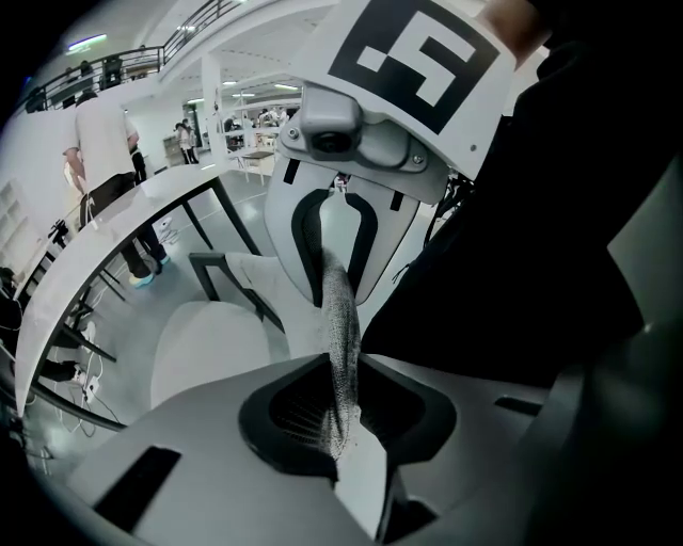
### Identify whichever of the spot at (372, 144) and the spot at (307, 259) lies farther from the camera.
The spot at (307, 259)

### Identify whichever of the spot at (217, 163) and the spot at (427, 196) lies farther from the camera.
The spot at (217, 163)

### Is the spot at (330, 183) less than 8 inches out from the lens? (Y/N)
Y

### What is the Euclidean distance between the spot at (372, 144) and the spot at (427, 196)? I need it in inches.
2.0 inches

